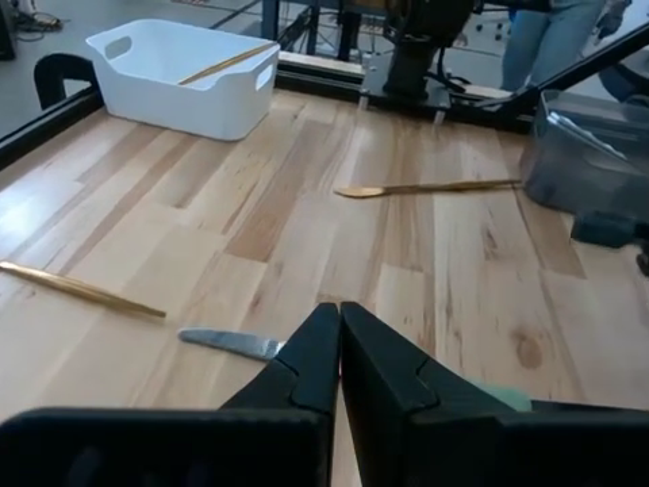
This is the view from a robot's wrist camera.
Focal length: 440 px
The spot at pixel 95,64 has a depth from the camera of 18.3 inches.
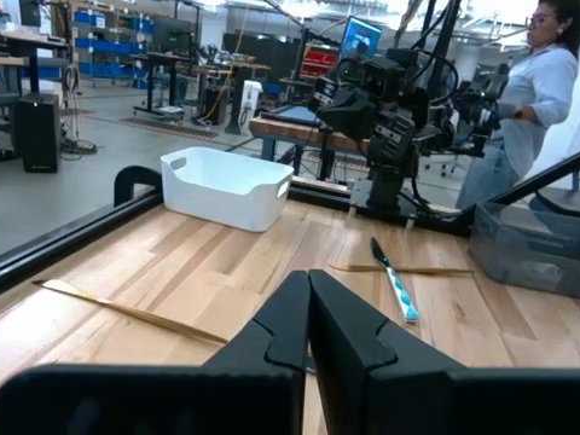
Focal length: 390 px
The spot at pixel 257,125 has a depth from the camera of 73.3 inches.
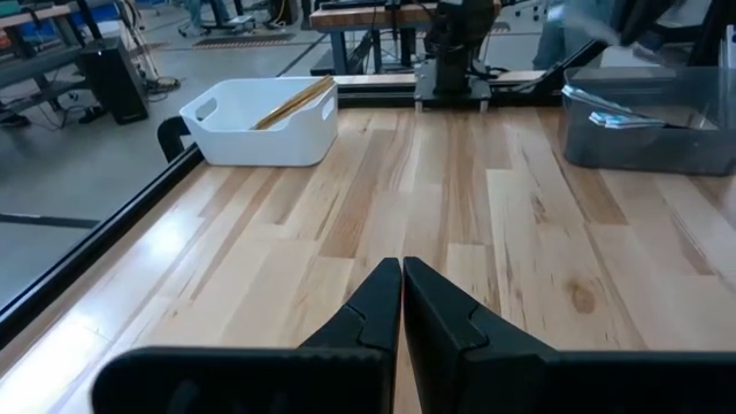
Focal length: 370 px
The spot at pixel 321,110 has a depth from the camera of 19.7 inches.
